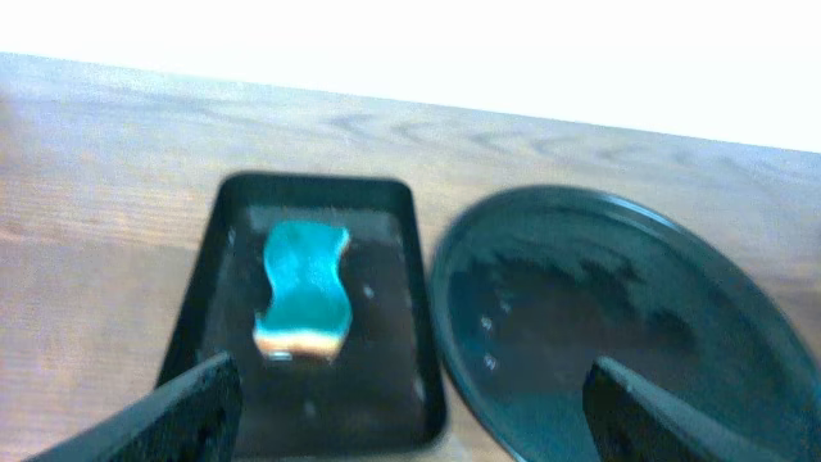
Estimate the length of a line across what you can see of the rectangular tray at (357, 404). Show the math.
True span ≈ 19.3 cm
Opposite edges: (180, 315), (429, 315)
Span in pixels = 429 − 180 = 249 px
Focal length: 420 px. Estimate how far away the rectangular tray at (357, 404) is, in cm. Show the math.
Depth = focal length × true span / span in pixels = 420 × 19.3 / 249 = 32.6 cm
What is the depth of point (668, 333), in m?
0.396
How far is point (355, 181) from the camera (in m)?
0.432
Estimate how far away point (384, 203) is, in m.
0.450
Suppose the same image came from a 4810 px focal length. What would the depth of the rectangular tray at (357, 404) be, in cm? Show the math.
Depth = focal length × true span / span in pixels = 4810 × 19.3 / 249 = 372.8 cm
